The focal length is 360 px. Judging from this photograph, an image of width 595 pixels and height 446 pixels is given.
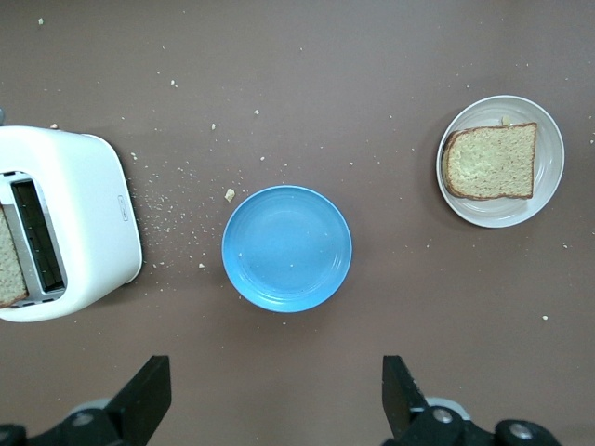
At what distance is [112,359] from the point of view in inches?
23.23

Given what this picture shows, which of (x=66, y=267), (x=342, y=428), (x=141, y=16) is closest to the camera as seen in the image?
(x=66, y=267)

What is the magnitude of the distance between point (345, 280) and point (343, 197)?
0.134 m

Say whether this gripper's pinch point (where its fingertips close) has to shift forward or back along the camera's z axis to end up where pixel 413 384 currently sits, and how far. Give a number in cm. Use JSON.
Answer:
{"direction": "back", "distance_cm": 4.0}

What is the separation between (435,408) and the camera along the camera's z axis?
10.8 cm

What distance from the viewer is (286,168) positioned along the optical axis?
55.6cm

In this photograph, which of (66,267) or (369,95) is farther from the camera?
(369,95)

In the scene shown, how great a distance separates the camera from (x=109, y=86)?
531 millimetres

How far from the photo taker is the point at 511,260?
0.587m

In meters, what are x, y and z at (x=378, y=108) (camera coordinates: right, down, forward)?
(0.119, -0.181, 0.548)

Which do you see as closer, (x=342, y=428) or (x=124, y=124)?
(x=124, y=124)

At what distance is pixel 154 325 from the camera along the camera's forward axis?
1.917 ft

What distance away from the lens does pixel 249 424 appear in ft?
2.014

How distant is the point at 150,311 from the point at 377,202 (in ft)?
1.332

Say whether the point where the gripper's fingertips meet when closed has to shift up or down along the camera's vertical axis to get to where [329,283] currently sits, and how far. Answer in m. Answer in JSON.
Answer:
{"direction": "down", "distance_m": 0.027}

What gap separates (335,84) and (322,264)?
0.907 ft

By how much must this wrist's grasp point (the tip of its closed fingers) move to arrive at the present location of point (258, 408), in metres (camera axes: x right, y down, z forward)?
(-0.061, 0.246, 0.446)

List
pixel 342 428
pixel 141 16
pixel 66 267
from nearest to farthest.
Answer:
pixel 66 267
pixel 141 16
pixel 342 428

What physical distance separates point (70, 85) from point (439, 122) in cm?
55.8

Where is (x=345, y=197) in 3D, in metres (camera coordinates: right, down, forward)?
(0.070, -0.047, 0.565)

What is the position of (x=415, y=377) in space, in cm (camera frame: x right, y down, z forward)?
(19.5, 25.7, 61.0)

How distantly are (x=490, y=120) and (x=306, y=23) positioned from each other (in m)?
0.315

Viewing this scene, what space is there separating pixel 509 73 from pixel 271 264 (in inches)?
18.43

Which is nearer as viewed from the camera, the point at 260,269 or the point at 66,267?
the point at 66,267

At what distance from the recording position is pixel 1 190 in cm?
39.3

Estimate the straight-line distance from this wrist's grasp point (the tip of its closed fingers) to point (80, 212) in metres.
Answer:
0.356

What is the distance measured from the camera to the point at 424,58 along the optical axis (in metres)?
0.539
